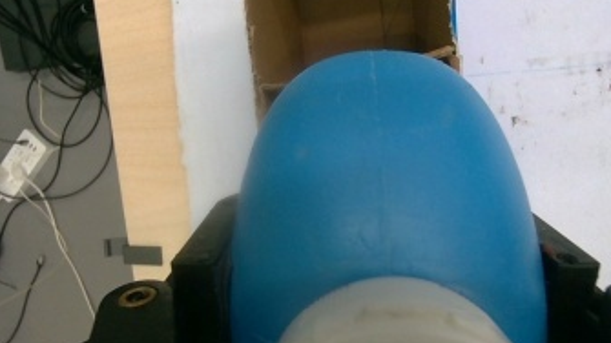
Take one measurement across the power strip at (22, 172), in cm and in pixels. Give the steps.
Real size ≈ 11.4 cm
Edges: (7, 152), (31, 185)
Size in the image = √((31 - 7)² + (185 - 152)²) = 41 px
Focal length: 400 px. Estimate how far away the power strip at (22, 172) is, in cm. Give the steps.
Depth = focal length × real size / size in the image = 400 × 11.4 / 41 = 111.2 cm
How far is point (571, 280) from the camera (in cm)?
7.6
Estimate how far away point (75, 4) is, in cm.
100.1
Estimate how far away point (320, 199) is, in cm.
7.4
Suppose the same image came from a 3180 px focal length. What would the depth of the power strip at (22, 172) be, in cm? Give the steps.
Depth = focal length × real size / size in the image = 3180 × 11.4 / 41 = 884.2 cm
